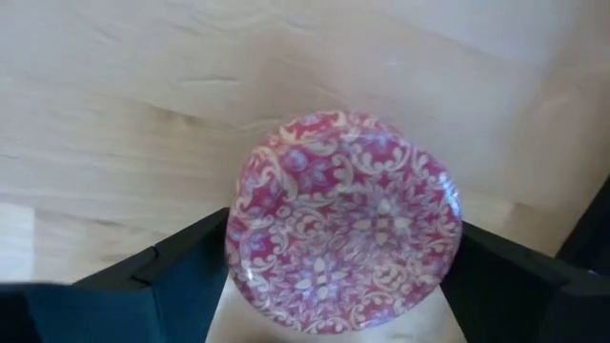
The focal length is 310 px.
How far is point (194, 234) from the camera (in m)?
0.082
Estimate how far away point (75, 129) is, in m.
0.100
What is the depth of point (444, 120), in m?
0.109
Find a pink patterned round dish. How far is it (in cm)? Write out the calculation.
Location: (346, 249)
Edge pixels: (241, 178), (442, 278)
Size in the image = sqrt((442 - 241)^2 + (278 - 178)^2) = 225 px
Physical size ≈ 6.1 cm
Distance = focal length * physical size / size in the image = 310 * 6.1 / 225 = 8.4 cm
